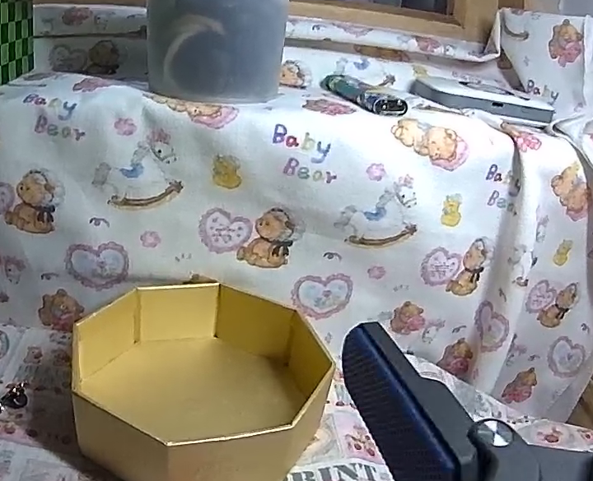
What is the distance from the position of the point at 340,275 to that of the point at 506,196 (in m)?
0.112

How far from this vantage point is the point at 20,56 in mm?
280

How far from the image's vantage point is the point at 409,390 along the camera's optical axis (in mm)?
92

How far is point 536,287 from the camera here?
321 millimetres

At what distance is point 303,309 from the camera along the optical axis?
0.988ft

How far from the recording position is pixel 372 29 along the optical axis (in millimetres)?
358

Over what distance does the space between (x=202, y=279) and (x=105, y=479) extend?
12.6 cm

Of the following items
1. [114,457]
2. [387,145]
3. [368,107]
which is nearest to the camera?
[114,457]

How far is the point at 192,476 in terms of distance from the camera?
18.1 cm

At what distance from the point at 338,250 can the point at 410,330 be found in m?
0.080

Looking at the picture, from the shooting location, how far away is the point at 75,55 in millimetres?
311

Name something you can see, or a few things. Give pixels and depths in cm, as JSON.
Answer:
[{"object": "lidded plastic tub", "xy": [215, 6], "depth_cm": 23.5}, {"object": "gold octagonal box", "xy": [202, 411], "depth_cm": 24.1}, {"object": "flat silver case", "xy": [483, 104], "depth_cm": 30.2}, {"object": "lighter", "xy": [366, 94], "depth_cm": 28.6}]

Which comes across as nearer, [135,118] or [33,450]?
[33,450]

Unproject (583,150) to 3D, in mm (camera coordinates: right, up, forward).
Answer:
(187, 48, 282)

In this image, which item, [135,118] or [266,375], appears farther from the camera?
[266,375]

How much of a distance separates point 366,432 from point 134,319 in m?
0.141

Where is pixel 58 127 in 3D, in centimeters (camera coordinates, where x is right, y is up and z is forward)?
(-11.9, 5.7, 23.0)

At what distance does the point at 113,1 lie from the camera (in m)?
0.321
